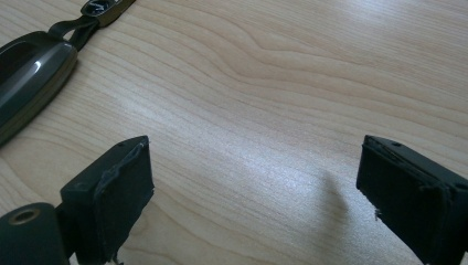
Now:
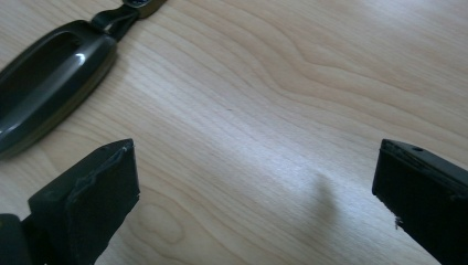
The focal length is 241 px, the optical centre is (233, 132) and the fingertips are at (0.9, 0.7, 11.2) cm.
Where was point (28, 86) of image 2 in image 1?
out of view
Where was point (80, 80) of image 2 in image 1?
[36, 85]
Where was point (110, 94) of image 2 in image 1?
[72, 98]
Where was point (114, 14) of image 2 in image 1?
[71, 23]
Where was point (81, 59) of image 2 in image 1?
[37, 65]
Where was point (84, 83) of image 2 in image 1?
[42, 88]
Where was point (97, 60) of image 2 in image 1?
[55, 65]
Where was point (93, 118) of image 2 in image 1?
[54, 122]
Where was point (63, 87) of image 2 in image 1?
[18, 93]
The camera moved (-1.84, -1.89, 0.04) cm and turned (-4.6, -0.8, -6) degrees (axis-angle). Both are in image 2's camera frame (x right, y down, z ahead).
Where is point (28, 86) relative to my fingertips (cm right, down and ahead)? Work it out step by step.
In image 1: out of view, so can't triangulate
Depth ≈ 12.0 cm
Right of the camera ≈ -10.4 cm
Down from the camera ≈ -2.3 cm
From the fingertips = (right, down, depth) - fingertips = (-10.4, -2.3, 12.0) - (0.9, 0.7, 11.2) = (-11.3, -3.0, 0.8) cm
Between the fingers? no
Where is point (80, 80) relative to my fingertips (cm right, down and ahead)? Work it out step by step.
In image 1: (36, 85)
Lens distortion: small
With the camera's turn undone = (36, 85) rotated by (4.6, 0.8, 6) degrees = (44, 45)
Shift in x = 44 - 80 = -36 px
Pixels from centre = 44 - 233 = -189 px
Depth = (focal length · move right - pixels from centre · move ahead) / shift = (241 · (-1.84) - (-189) · 0.04) / (-36) = (-443.44 - (-7.56)) / (-36) = -435.88 / (-36) = 12.1 cm
Right of the camera = (x - centre x) · depth / focal length = (80 - 233) · 12.1 / 241 = -7.7 cm
Down from the camera = (y - centre y) · depth / focal length = (80 - 132) · 12.1 / 241 = -2.6 cm
From the fingertips = (right, down, depth) - fingertips = (-7.7, -2.6, 12.1) - (0.9, 0.7, 11.2) = (-8.6, -3.3, 0.9) cm
Between the fingers? no
